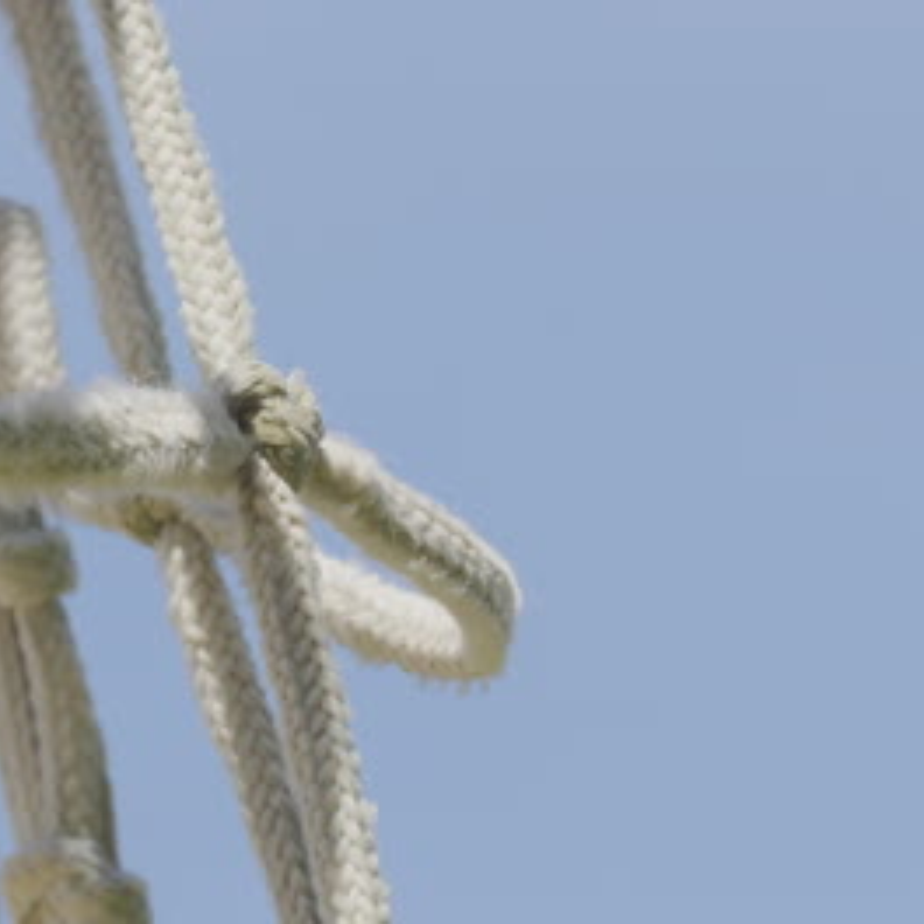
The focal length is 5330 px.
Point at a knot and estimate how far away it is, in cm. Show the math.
Position in the image: (278, 418)
Endpoints: (246, 369), (309, 470)
Apparent size = √((309 − 246)² + (470 − 369)²) = 119 px
Actual size ≈ 2.2 cm
Distance = focal length × actual size / apparent size = 5330 × 2.2 / 119 = 98.5 cm
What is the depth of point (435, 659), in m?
1.081
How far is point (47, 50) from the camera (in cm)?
102.5
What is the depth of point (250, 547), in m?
0.979
